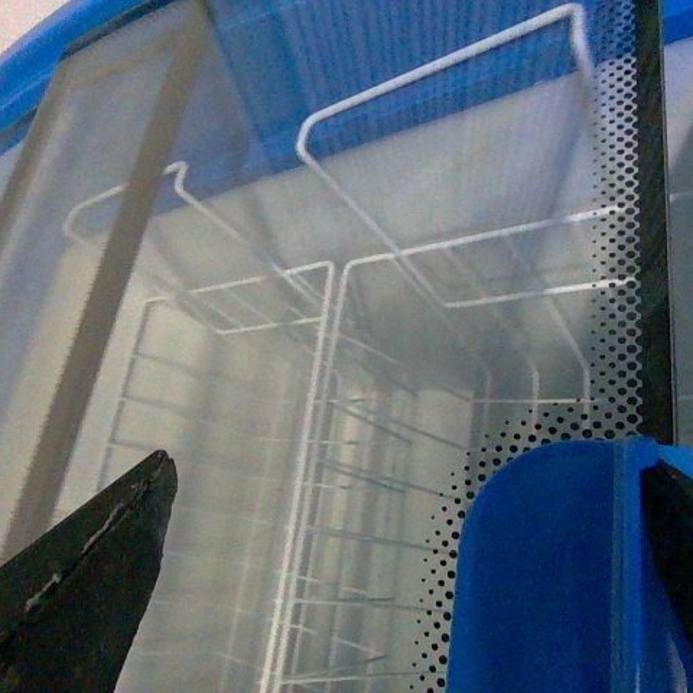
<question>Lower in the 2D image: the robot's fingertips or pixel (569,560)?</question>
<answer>Pixel (569,560).</answer>
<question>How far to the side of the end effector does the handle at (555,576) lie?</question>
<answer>2.5cm to the right.</answer>
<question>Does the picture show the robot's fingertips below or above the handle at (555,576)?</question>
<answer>Above.</answer>
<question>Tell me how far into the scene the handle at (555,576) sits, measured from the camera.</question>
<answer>9.6cm.</answer>
